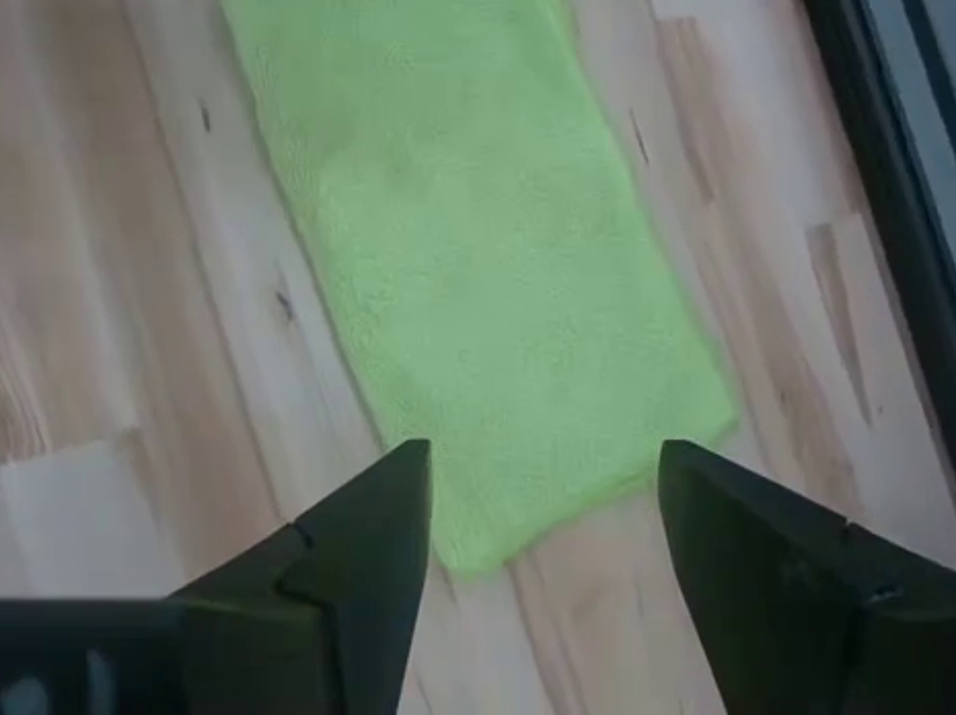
(1) Given the gripper's current pointing direction, how far ahead of the fingertips is the lime towel @ (529,348)? Answer in centimetres. Format: JSON
Solution: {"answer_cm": 16.5}
